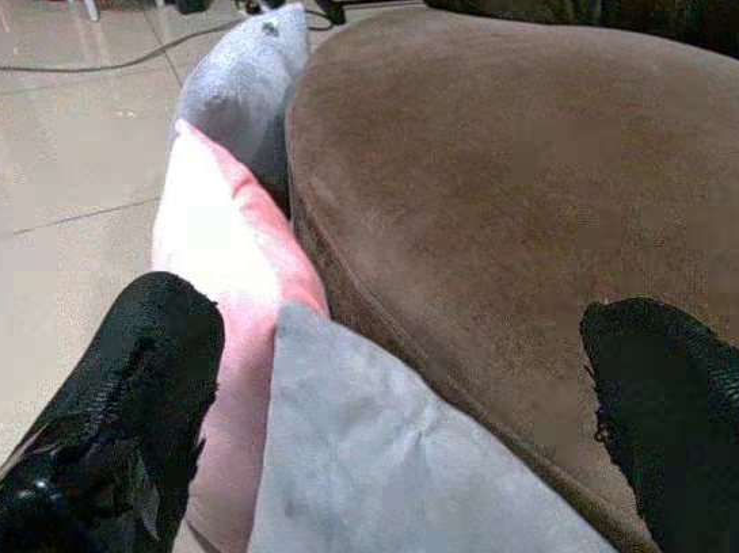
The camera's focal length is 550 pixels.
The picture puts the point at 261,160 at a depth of 564 millimeters.
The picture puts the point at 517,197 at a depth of 340 millimeters.
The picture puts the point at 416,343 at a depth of 311 millimeters.
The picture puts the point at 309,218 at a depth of 414 millimeters.
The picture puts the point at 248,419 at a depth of 348 millimeters.
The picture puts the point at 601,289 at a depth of 293 millimeters.
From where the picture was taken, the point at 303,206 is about 427 millimeters away.
